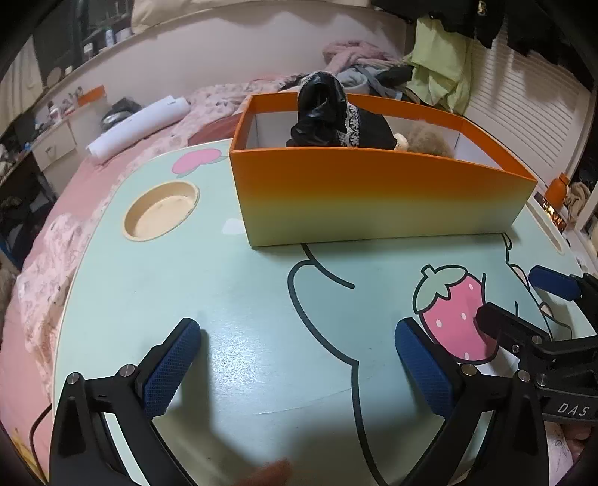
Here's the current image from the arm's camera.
The camera sees the dark red pillow at (x=209, y=133) at a depth of 31.4 cm.
Of the mint-green table at (x=243, y=318) and the white roll at (x=138, y=127), the one in front from the camera's view is the mint-green table.
Seen from the camera, the brown fluffy pom-pom at (x=426, y=140) lies at a depth of 16.5 cm.
